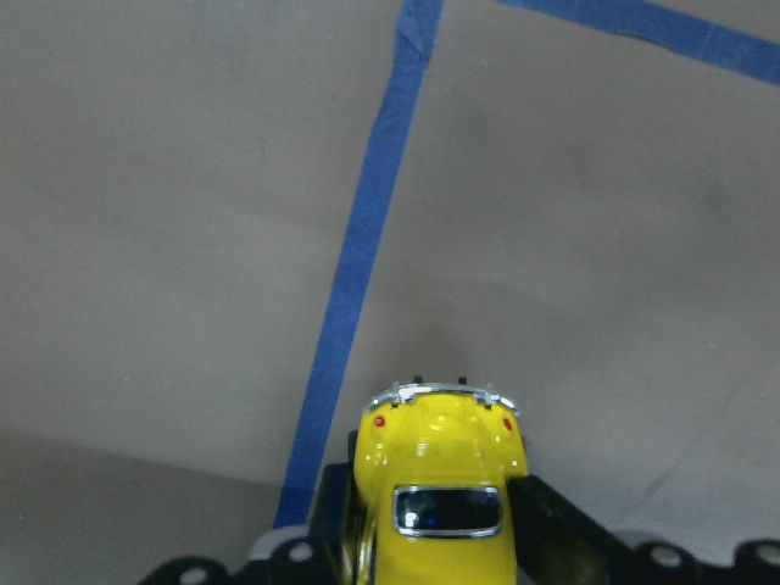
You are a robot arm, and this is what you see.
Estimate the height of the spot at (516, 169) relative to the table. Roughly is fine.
~0 cm.

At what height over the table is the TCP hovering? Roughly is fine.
~2 cm.

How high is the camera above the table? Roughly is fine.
~16 cm.

